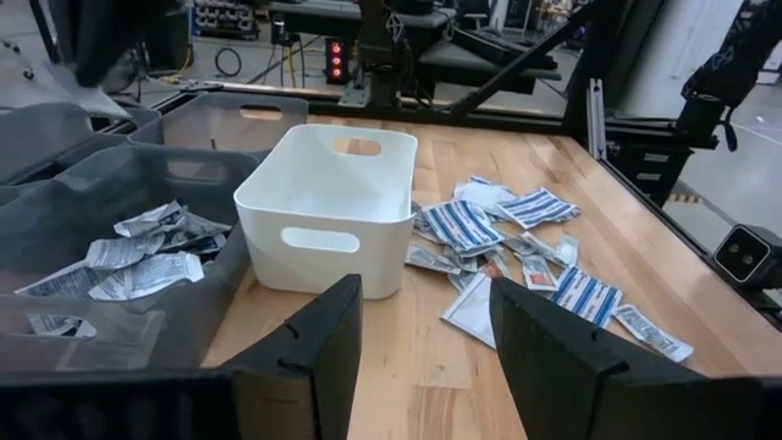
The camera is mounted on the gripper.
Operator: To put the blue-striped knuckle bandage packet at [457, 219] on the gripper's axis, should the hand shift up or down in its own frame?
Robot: Down
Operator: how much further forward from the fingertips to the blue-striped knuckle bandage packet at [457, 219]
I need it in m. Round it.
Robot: Approximately 0.30m
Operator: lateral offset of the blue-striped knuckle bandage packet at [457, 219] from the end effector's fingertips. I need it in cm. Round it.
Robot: 6cm to the right
